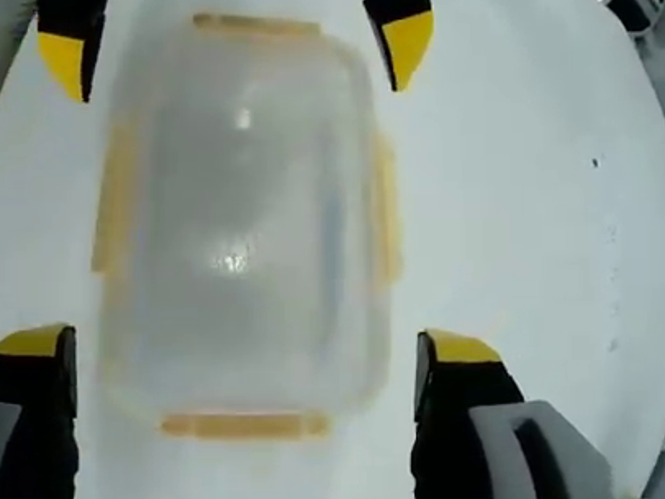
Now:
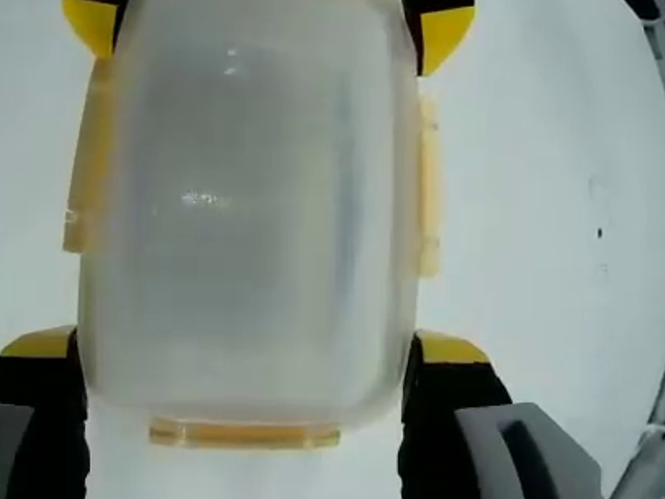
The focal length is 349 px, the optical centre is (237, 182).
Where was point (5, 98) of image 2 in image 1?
[132, 24]
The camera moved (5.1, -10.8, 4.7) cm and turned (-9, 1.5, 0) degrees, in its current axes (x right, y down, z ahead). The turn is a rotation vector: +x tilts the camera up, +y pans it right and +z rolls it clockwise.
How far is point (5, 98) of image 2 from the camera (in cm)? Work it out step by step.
In image 1: (132, 24)
Lens distortion: too large to triangulate
Depth ≈ 17.0 cm
